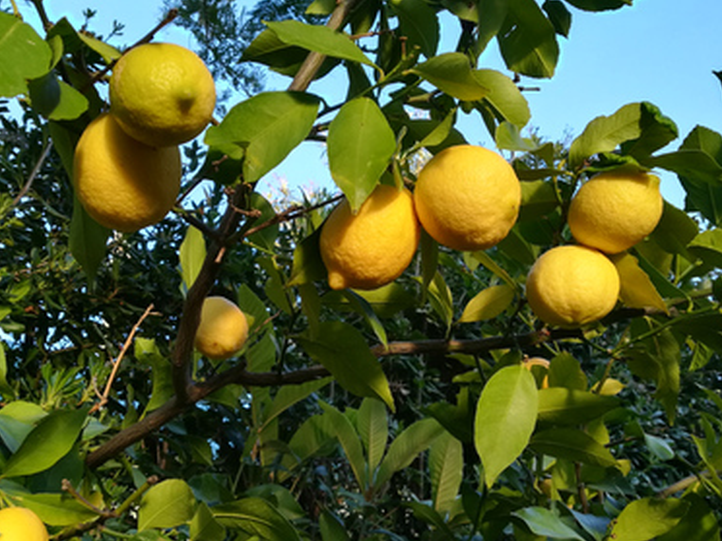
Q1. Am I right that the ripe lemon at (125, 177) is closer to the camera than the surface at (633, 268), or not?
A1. yes

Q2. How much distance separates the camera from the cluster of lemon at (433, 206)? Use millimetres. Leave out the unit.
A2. 609

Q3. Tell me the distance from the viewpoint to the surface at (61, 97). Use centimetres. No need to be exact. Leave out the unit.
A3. 54

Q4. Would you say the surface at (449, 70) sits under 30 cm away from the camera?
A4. no

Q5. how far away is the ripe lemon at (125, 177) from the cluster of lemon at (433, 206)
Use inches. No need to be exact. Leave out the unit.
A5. 8

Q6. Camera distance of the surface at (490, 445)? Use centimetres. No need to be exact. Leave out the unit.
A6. 61

